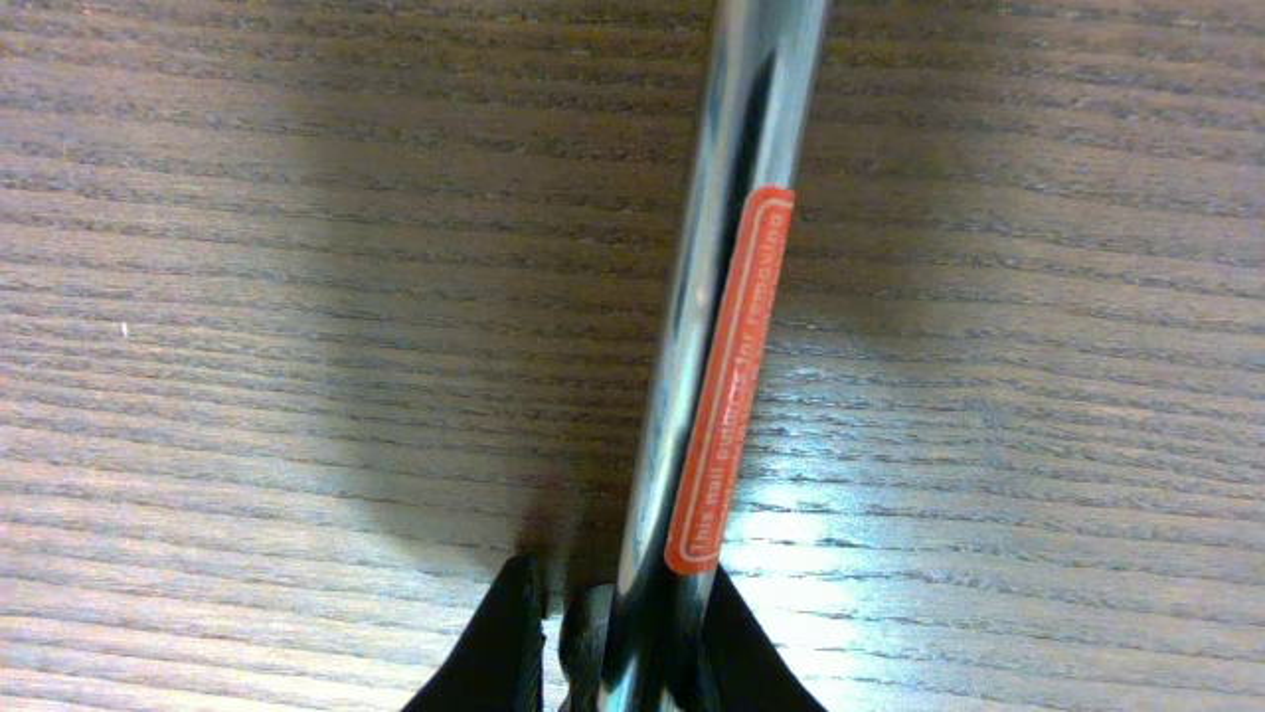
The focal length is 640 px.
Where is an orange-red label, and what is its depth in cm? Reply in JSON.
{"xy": [718, 436], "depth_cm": 5.7}
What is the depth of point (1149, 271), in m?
0.08
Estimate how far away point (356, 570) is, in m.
0.10
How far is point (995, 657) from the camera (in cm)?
10.4
